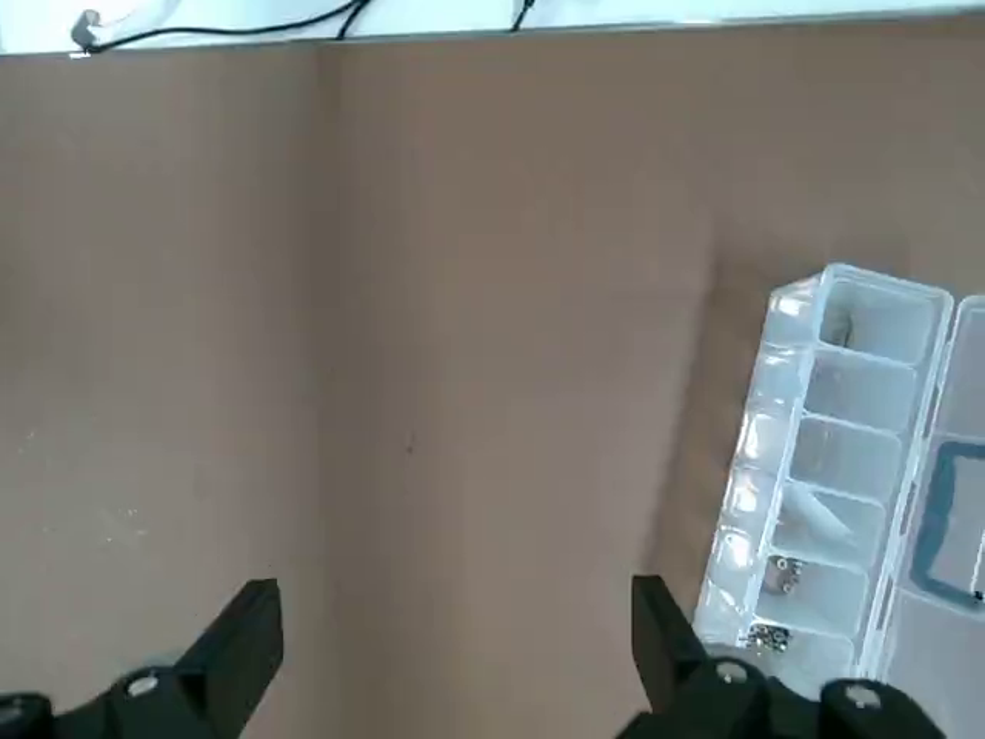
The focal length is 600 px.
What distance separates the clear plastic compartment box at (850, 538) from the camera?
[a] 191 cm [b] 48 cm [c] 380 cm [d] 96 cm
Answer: b
